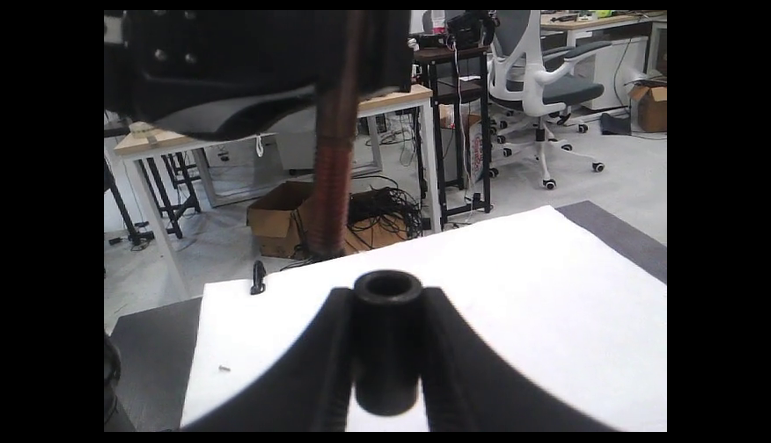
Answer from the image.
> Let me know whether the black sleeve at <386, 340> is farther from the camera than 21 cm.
nope
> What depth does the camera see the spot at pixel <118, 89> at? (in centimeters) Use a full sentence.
Measured from the camera, the spot at pixel <118, 89> is 12.3 cm away.
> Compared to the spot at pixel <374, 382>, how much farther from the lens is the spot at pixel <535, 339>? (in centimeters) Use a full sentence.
The extra depth of the spot at pixel <535, 339> over the spot at pixel <374, 382> is 38.8 cm.
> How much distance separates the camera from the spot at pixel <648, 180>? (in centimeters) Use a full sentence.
In this image, the depth of the spot at pixel <648, 180> is roughly 219.1 cm.
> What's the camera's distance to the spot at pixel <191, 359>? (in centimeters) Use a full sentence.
The distance between the lens and the spot at pixel <191, 359> is 54.2 cm.
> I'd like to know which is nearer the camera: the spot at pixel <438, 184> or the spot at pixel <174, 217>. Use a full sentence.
Of the spot at pixel <438, 184> and the spot at pixel <174, 217>, nearest the camera position is the spot at pixel <438, 184>.
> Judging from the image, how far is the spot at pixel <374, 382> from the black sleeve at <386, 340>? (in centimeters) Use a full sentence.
The estimated distance from the black sleeve at <386, 340> to the spot at pixel <374, 382> is 1.2 cm.
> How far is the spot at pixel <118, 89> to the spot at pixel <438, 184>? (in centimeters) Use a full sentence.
The distance separating the spot at pixel <118, 89> and the spot at pixel <438, 184> is roughly 182.9 cm.
